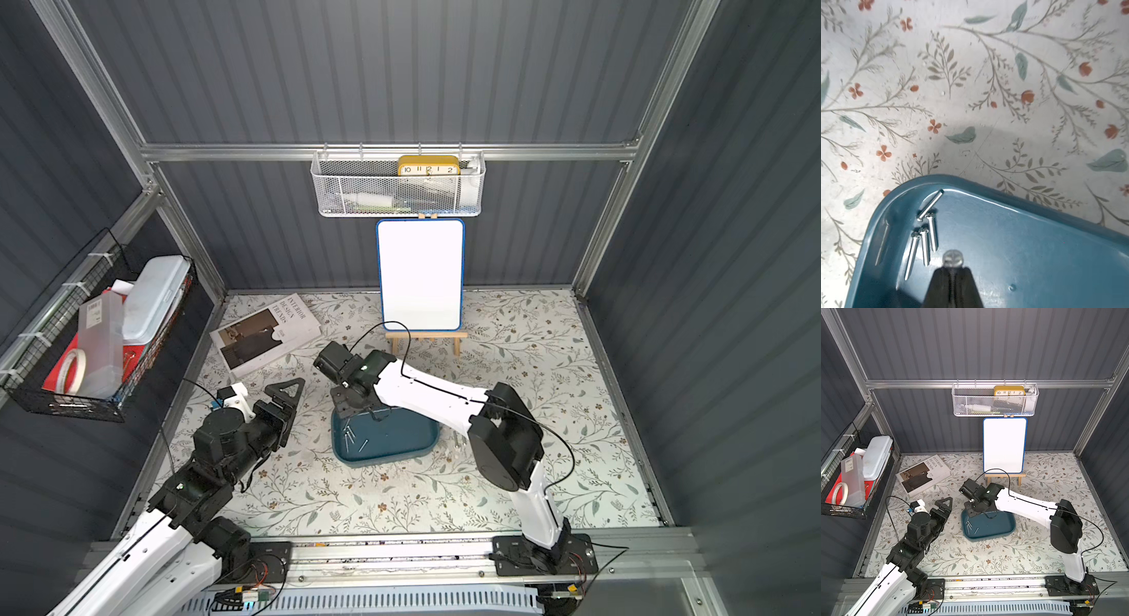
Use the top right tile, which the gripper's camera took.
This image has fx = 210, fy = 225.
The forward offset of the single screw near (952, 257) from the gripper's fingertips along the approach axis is 0.6 cm.
